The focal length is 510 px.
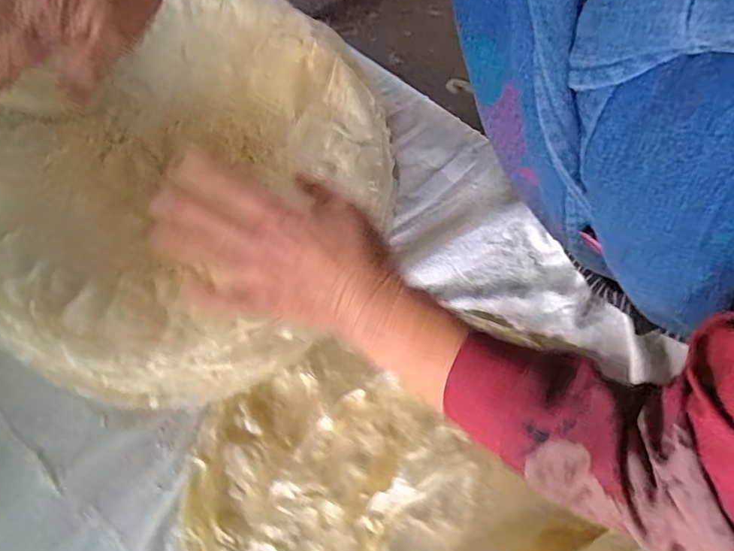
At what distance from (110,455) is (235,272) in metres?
0.210

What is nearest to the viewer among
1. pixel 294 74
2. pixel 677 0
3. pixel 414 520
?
pixel 677 0

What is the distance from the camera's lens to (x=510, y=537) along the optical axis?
38.8cm

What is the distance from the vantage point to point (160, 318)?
0.400 metres

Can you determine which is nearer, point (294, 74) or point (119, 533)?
point (119, 533)

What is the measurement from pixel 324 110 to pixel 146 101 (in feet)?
0.578

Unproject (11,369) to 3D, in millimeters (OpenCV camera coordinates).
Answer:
(-307, 83, 433)

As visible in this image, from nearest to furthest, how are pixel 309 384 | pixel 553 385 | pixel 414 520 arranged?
pixel 553 385
pixel 414 520
pixel 309 384

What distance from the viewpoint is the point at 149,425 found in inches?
16.58

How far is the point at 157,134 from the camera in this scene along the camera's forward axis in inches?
19.44

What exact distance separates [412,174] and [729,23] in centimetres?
39.0

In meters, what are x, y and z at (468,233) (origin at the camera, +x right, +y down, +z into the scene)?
(0.095, -0.037, 0.480)

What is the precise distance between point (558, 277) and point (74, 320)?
0.414 meters

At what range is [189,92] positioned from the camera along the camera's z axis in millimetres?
507

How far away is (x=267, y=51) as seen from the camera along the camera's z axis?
49.7 centimetres

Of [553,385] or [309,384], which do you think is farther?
[309,384]

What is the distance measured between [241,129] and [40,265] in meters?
0.210

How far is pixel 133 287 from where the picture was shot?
0.411 m

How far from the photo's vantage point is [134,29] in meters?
0.351

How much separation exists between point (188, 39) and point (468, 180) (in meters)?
0.303

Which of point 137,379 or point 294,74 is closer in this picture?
point 137,379

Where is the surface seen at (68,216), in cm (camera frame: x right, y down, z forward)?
(-25.2, -4.7, 43.7)

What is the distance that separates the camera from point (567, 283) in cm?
46.9
